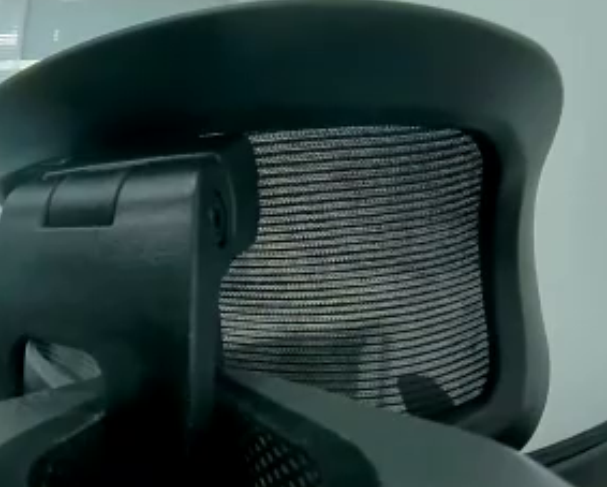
| the surface at x=5, y=48 z-depth (mm) | 893 |
| depth of the surface at x=166, y=307 (mm) | 70 |
| the surface at x=125, y=264 range from camera (mm) | 70 |
| distance from the surface at x=176, y=340 to the surface at x=50, y=331 (mm) | 35 |
| the surface at x=7, y=327 z distance from camera (mm) | 64 |
| the surface at x=168, y=9 distance from viewpoint (mm) | 1291 |
| the surface at x=50, y=331 distance to camera (mm) | 66 |
| the surface at x=176, y=340 z-depth (mm) | 69 |
